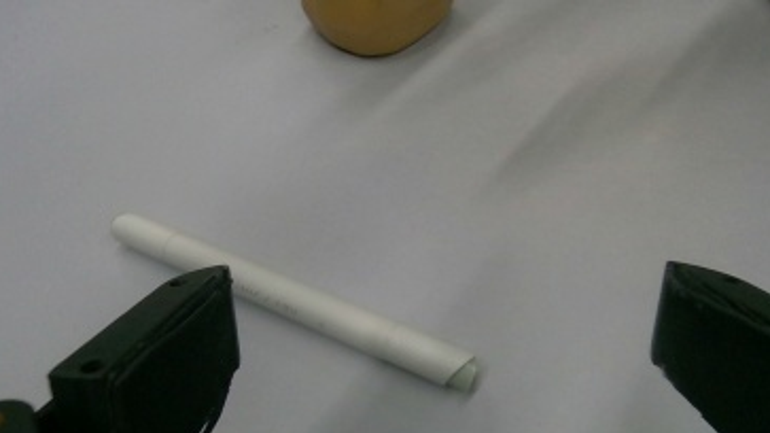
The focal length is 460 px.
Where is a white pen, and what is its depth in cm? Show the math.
Position in the image: (298, 306)
Opposite edges: (288, 319), (303, 284)
Size in pixels = √((303 - 288)² + (319 - 284)²) = 38 px
Real size ≈ 1.3 cm
Distance from the camera = focal length · real size / size in pixels = 460 · 1.3 / 38 = 15.7 cm
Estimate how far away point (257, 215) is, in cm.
18.8
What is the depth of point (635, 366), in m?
0.149
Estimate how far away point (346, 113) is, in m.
0.219
